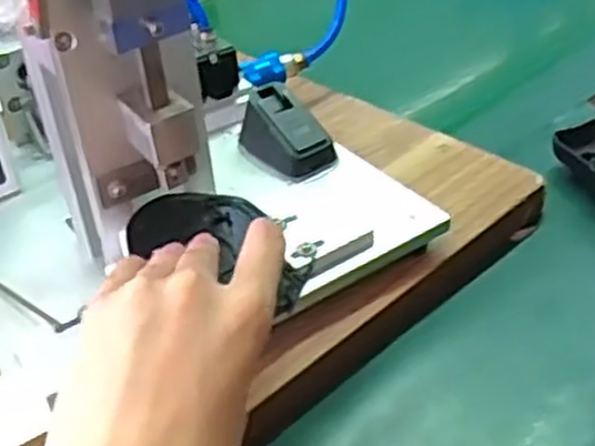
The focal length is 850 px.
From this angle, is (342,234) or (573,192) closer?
(342,234)

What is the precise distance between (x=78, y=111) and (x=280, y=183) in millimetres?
170

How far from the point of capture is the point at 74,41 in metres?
0.39

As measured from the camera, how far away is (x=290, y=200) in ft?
1.71

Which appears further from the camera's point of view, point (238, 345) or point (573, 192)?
point (573, 192)

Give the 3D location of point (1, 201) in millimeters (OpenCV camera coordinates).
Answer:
(-194, -14, 551)

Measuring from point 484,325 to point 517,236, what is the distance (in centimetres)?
9.1

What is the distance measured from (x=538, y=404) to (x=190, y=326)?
0.23 metres

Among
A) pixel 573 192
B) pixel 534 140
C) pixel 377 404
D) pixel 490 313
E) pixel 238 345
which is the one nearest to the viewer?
pixel 238 345

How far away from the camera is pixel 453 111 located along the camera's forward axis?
0.75 meters

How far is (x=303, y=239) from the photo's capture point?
483 millimetres

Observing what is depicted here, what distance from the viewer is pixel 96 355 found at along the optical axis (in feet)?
1.05

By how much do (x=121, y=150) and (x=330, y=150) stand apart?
17.3 centimetres

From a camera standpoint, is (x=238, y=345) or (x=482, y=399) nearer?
(x=238, y=345)

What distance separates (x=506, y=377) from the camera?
472 mm

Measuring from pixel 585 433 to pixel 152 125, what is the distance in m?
0.27

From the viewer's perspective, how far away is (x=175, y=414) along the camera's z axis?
30.2 centimetres

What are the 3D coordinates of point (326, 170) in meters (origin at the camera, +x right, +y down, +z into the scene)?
(0.019, -0.035, 0.555)

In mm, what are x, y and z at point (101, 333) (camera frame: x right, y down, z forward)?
(-75, 42, 324)

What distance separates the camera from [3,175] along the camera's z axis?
55.1cm

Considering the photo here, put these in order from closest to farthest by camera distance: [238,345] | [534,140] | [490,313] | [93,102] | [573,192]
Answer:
[238,345] → [93,102] → [490,313] → [573,192] → [534,140]

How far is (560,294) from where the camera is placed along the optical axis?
1.713 ft

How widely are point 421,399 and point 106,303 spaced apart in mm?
199
